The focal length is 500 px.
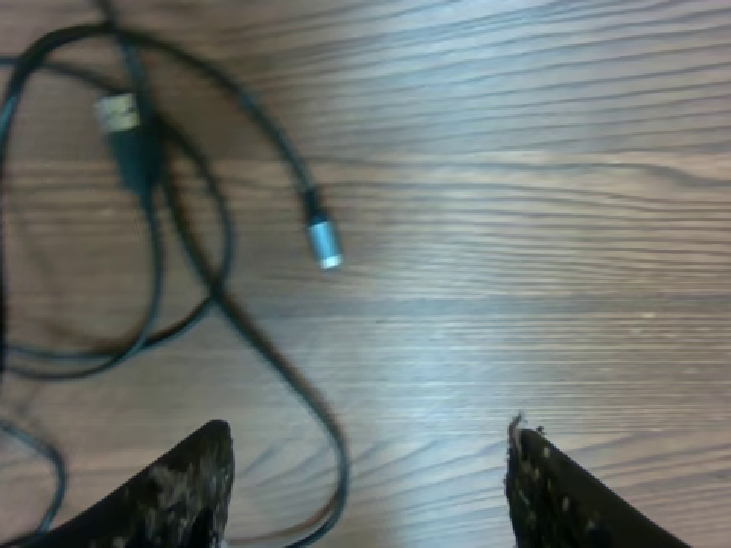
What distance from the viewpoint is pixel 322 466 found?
292 millimetres

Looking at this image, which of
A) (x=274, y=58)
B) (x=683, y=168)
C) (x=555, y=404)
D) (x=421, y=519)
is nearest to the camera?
(x=274, y=58)

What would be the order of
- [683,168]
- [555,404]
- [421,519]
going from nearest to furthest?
[683,168], [555,404], [421,519]

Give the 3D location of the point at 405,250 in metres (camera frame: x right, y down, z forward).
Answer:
(0.020, -0.011, 0.239)

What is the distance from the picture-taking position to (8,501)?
0.293 meters

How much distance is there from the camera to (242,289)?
9.66 inches

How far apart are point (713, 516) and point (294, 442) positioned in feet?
0.921

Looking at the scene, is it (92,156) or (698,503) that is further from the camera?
(698,503)

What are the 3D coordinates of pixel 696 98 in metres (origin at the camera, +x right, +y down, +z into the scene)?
(0.147, -0.078, 0.215)

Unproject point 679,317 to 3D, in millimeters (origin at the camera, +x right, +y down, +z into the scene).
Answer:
(168, 23, 258)

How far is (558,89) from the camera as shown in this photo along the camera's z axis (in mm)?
212

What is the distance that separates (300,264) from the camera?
241 mm

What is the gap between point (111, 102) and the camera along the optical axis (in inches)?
8.20

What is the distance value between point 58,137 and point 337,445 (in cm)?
20.9

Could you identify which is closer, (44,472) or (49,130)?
(49,130)

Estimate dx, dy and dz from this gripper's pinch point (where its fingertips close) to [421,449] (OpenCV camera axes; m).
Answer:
(0.031, 0.069, 0.193)

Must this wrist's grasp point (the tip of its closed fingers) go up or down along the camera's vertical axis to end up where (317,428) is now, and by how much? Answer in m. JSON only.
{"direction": "down", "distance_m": 0.054}

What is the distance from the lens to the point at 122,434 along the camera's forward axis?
27.9cm

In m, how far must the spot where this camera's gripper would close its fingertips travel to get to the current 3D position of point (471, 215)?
0.159

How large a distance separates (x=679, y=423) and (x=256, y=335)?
0.824ft

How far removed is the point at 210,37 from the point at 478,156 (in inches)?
4.87

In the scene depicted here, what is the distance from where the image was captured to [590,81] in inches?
8.31

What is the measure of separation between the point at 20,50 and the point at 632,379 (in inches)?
13.16

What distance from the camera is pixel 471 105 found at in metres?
0.214

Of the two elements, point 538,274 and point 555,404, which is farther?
point 555,404

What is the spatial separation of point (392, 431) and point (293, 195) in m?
0.146

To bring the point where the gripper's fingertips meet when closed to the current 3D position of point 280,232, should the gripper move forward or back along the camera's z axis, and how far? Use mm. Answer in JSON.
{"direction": "forward", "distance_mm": 139}
